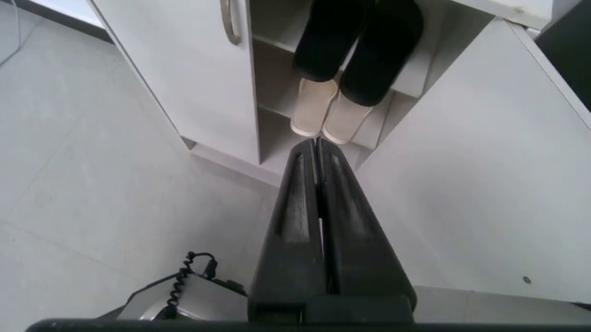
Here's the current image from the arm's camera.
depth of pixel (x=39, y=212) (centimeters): 101.6
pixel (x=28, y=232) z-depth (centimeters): 99.9
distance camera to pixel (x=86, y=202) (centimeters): 102.9
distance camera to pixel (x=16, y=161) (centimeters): 106.0
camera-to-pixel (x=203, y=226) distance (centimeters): 102.0
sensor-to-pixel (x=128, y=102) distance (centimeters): 113.6
